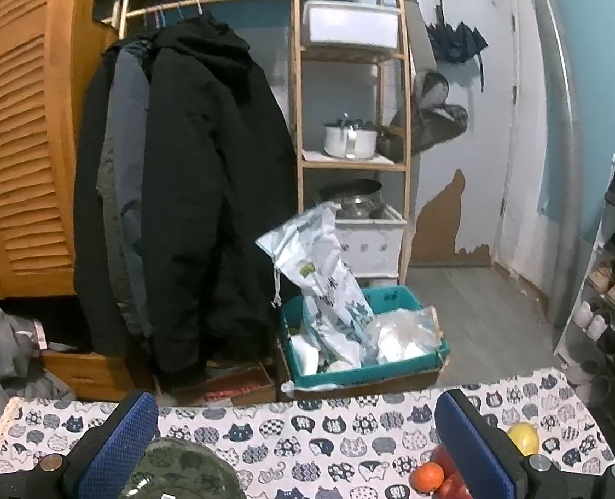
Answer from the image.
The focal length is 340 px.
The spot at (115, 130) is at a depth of 560 millimeters.
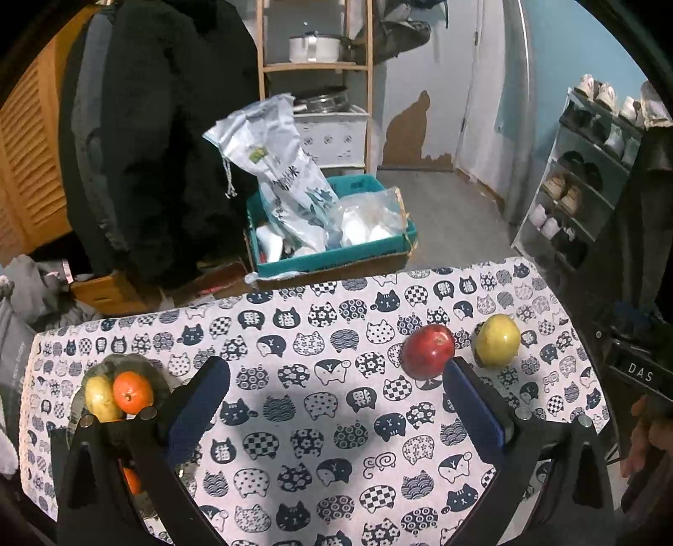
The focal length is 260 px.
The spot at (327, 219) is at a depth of 542 millimeters.
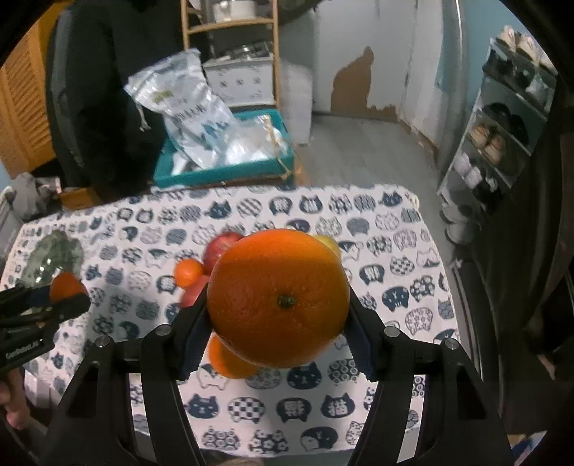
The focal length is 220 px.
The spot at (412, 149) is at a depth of 1199 millimeters.
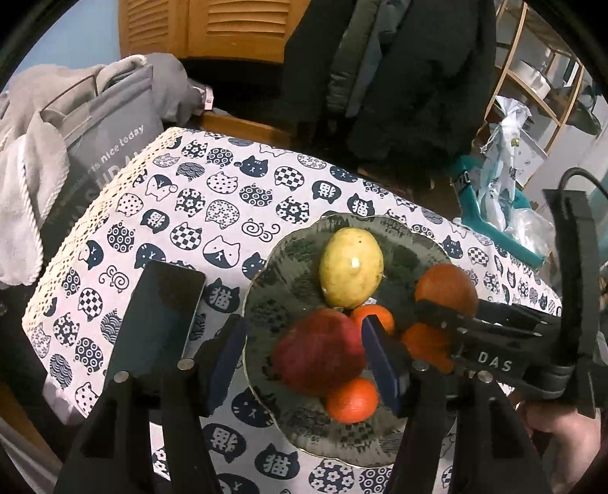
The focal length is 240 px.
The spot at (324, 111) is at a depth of 461 millimeters.
